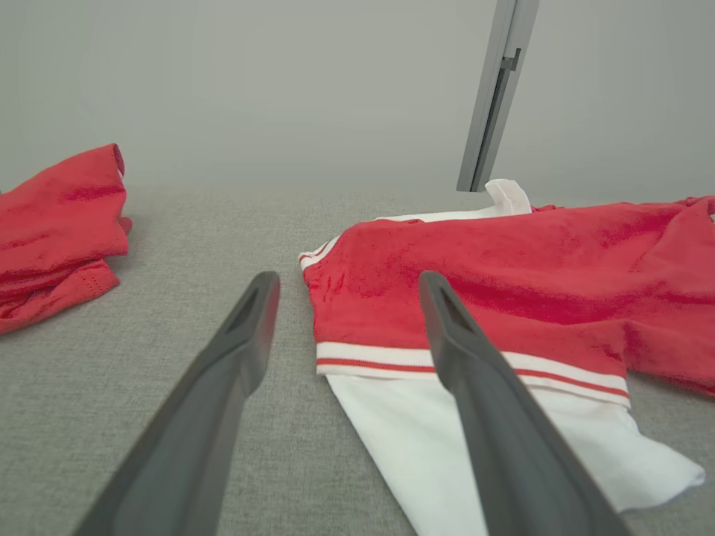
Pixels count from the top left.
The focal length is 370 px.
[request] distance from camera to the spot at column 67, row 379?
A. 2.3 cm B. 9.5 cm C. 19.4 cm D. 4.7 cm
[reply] C
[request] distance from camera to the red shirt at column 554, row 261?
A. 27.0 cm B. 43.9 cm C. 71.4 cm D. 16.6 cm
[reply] A
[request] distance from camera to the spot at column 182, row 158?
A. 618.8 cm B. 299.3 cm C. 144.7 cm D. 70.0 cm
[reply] D
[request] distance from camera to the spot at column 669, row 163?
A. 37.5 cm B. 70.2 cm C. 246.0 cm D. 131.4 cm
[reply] B
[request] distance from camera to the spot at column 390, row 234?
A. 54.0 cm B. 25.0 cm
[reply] B
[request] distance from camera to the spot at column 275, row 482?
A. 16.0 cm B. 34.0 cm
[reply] A
